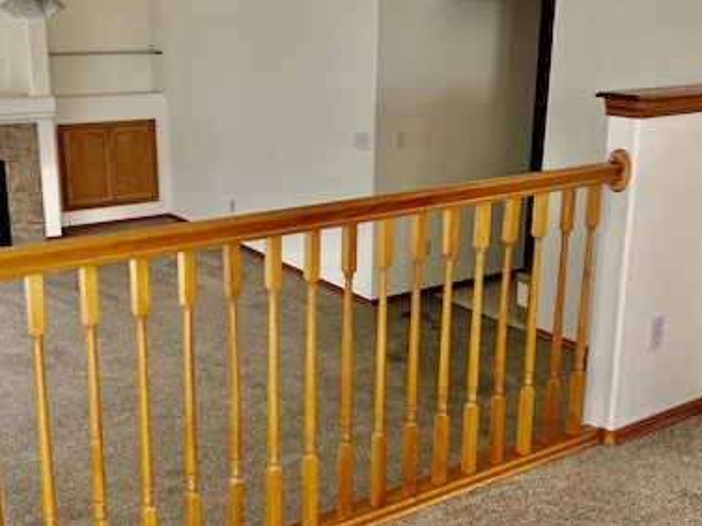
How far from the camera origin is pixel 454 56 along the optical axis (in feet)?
17.2

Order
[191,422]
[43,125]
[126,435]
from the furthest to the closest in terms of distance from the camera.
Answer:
[43,125] > [126,435] > [191,422]

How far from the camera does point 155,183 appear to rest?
7.46 metres

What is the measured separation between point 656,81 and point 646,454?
180 centimetres

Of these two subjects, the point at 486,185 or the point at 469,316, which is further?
the point at 469,316

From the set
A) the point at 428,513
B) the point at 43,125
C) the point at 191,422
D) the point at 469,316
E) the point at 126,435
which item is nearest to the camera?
the point at 191,422

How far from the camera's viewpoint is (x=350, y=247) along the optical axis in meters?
2.37

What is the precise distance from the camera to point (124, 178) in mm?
7317

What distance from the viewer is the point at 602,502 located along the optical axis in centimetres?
285

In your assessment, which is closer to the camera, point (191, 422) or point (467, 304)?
point (191, 422)

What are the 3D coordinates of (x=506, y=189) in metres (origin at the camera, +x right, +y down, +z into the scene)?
(0.47, -0.22, 2.63)

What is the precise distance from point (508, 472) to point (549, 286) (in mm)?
2081

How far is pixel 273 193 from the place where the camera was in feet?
19.8

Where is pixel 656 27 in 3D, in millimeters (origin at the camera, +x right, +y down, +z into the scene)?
(1396, -1085, 4013)

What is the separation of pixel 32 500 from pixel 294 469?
0.95 meters

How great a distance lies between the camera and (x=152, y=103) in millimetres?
7274

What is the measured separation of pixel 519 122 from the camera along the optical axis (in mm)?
5613

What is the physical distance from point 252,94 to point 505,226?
365 cm

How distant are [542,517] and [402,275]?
110 inches

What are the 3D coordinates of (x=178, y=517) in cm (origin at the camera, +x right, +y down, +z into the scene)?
(-59, 86, 292)

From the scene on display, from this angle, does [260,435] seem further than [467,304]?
No

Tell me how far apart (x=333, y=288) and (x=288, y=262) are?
534 mm

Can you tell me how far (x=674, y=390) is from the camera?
342cm
